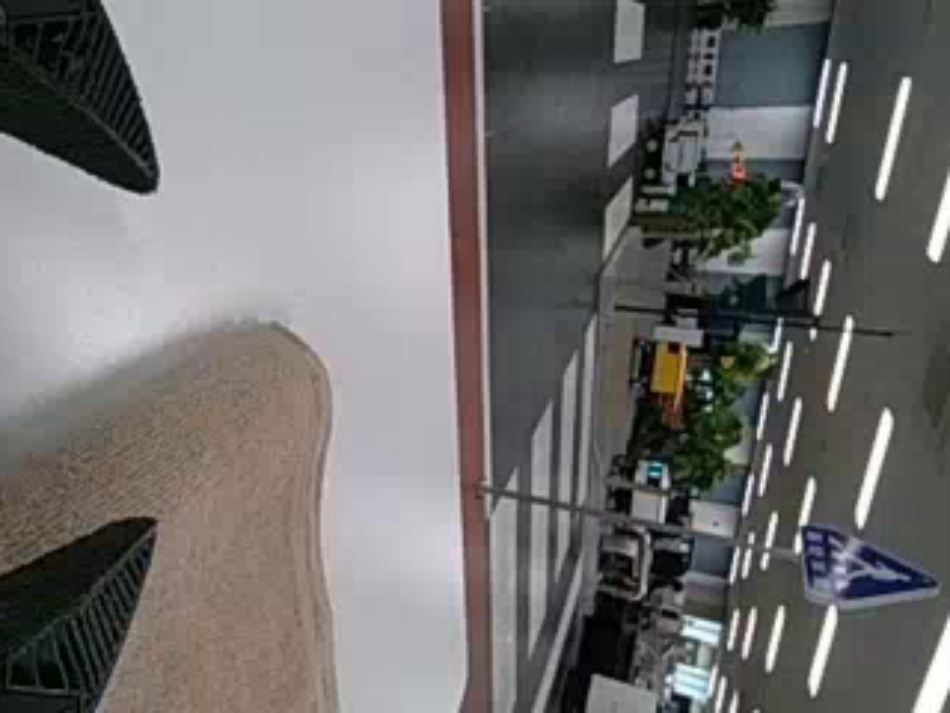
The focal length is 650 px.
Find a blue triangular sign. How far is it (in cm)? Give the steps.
Pixel: (856, 574)
Edges: (803, 567), (912, 567)
Apparent span = 912 - 803 = 109 px
Actual span: about 44.4 cm
Depth = focal length * actual span / apparent span = 650 * 44.4 / 109 = 264.8 cm
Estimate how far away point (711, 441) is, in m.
9.849
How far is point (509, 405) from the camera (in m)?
3.984
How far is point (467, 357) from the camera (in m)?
3.242
